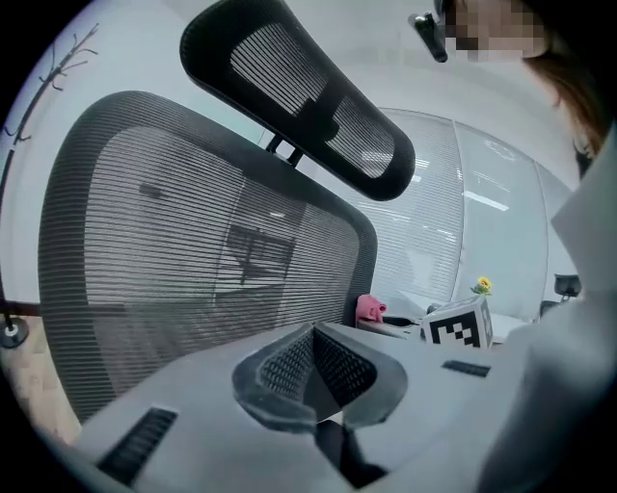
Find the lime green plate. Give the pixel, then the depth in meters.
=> not in view
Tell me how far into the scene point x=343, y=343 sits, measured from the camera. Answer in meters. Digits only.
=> 0.075
